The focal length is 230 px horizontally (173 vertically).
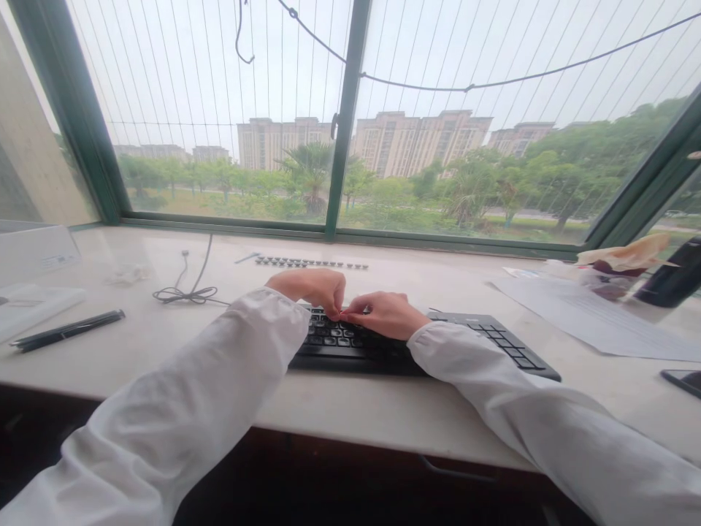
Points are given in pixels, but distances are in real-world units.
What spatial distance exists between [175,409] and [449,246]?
3.163ft

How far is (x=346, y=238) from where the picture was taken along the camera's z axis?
0.889m

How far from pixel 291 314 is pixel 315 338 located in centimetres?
10.9

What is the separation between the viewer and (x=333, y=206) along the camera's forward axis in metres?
0.788

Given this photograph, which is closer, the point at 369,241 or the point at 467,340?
the point at 467,340

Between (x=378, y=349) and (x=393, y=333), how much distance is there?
0.141 feet

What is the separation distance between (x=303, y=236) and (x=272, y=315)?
0.720 m

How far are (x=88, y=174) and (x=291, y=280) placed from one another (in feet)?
3.720

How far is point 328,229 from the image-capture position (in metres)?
0.836

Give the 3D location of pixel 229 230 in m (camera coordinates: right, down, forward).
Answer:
(-0.494, -0.178, 0.861)

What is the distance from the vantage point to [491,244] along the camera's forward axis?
3.115ft

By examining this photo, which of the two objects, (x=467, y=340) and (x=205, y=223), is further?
(x=205, y=223)

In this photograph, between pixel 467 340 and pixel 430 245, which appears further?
pixel 430 245

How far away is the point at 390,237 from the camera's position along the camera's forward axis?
35.77 inches

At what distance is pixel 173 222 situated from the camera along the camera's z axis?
847 millimetres

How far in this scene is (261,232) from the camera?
87.7 centimetres

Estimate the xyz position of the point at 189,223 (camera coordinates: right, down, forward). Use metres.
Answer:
(-0.669, -0.219, 0.847)

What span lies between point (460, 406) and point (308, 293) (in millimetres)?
227

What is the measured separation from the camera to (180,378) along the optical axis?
170 mm

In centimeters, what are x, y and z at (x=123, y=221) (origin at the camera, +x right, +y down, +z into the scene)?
(-97.6, -23.6, 83.2)

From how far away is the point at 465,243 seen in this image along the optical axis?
93.1 centimetres
